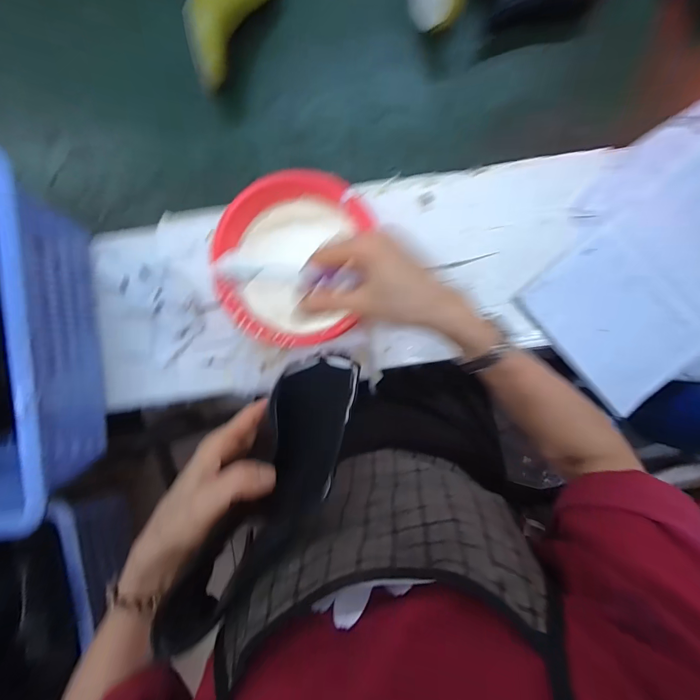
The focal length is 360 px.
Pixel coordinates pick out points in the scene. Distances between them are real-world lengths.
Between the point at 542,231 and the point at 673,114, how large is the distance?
0.21 m

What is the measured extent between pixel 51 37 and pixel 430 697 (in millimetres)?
840

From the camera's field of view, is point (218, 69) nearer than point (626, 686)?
No

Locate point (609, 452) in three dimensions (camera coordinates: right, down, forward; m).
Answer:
(0.222, 0.088, 0.307)

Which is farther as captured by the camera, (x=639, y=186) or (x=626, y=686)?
(x=639, y=186)

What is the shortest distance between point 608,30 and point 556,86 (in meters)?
0.08

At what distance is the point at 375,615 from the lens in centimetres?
21.9

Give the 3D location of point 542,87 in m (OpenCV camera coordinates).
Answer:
(0.264, -0.361, 0.493)

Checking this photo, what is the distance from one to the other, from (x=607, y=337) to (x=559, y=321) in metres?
0.06

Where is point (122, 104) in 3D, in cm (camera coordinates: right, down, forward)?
(-35.8, -38.6, 56.6)

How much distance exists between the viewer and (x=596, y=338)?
1.522ft

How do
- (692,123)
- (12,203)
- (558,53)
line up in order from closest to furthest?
(12,203) < (692,123) < (558,53)

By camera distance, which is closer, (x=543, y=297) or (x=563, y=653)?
(x=563, y=653)

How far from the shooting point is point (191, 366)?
489mm

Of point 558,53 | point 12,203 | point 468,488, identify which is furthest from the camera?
point 558,53

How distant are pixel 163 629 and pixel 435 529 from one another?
19.7 centimetres

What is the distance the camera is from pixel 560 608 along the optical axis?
21.0 centimetres

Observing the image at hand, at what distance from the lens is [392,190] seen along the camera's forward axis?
0.47 meters

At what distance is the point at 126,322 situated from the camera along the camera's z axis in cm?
49.4

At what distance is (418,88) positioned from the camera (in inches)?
20.09

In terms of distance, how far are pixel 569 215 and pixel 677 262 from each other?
140 millimetres

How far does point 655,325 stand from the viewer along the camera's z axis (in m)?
0.45

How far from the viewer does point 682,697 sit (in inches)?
6.13
